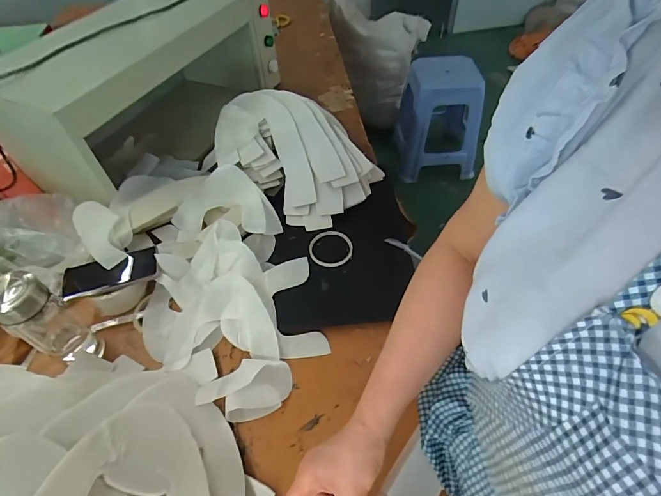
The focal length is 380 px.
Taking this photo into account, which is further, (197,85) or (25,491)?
(197,85)

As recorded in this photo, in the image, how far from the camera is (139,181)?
2.603 feet

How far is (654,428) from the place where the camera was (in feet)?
0.586

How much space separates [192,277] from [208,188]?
204 mm

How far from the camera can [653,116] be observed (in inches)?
7.52

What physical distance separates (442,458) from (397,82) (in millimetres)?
1750

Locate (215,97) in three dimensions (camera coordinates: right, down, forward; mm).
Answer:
(-357, -466, 1189)

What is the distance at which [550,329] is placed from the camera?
0.220 metres

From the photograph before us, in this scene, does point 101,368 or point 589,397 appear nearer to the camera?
point 589,397

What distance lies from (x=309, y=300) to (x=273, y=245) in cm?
15.0

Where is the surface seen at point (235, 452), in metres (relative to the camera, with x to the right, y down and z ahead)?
(-0.132, 0.284, 0.534)

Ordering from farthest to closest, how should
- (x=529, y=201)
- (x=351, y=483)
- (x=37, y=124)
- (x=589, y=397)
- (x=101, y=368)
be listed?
(x=37, y=124)
(x=101, y=368)
(x=351, y=483)
(x=529, y=201)
(x=589, y=397)

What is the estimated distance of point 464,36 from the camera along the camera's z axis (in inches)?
89.48

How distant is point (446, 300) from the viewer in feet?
1.328

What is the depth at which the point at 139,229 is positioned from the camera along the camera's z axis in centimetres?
76.0

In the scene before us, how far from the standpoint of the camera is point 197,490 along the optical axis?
0.474 meters

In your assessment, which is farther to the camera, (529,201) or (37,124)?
(37,124)

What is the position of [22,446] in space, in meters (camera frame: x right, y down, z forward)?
(-0.331, 0.213, 0.413)

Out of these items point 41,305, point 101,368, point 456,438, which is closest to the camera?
point 456,438

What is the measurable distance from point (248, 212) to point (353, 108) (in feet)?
1.674

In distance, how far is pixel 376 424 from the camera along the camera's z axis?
0.387m

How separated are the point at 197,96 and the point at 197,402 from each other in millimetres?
937

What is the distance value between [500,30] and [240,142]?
86.45 inches
